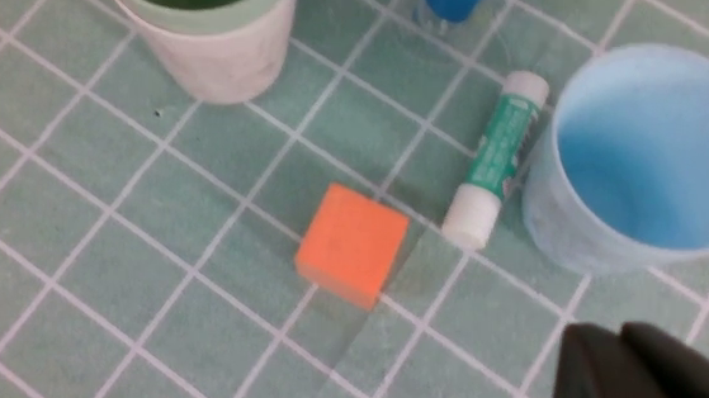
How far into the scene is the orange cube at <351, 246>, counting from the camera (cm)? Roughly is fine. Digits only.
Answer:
32
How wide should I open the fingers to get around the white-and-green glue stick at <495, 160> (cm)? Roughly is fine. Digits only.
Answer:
2
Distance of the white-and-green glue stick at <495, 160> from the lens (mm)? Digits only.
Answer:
365
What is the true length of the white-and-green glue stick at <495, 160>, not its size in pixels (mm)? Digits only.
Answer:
93
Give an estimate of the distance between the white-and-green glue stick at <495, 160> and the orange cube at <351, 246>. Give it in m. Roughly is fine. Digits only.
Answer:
0.09
